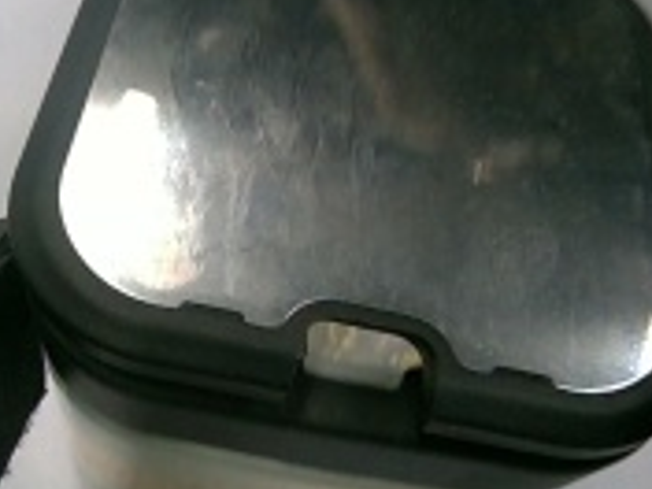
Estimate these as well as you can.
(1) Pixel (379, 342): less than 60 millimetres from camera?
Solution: No.
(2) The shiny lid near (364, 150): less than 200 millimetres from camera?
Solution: Yes.
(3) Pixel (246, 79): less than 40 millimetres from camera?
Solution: No.
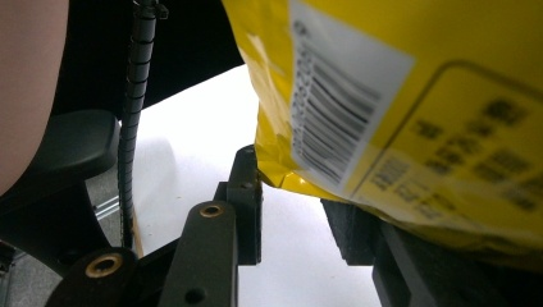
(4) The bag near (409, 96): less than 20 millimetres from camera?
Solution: No.
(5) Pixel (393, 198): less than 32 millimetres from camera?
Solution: No.
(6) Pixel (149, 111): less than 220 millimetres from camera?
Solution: No.
